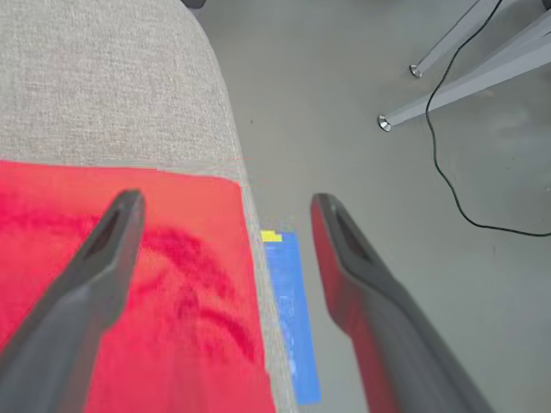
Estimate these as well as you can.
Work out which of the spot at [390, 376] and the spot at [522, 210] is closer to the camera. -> The spot at [390, 376].
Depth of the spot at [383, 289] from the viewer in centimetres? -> 8.3 centimetres.
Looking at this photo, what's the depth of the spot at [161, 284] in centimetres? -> 19.0 centimetres.
